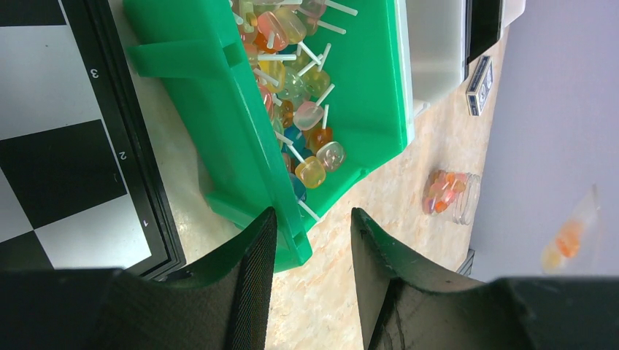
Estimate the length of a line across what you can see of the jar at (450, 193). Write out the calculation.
True span: about 7.6 cm
Opposite edges: (445, 219), (456, 172)
Span in the image = sqrt((456 - 445)^2 + (219 - 172)^2) = 48 px
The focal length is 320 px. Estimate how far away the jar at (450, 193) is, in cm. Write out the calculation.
Distance from the camera = focal length * true span / span in the image = 320 * 7.6 / 48 = 50.7 cm
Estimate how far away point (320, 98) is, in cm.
22.4
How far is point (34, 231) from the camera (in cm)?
12.1
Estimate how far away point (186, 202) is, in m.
0.190
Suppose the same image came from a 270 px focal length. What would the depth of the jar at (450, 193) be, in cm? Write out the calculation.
Distance from the camera = focal length * true span / span in the image = 270 * 7.6 / 48 = 42.8 cm
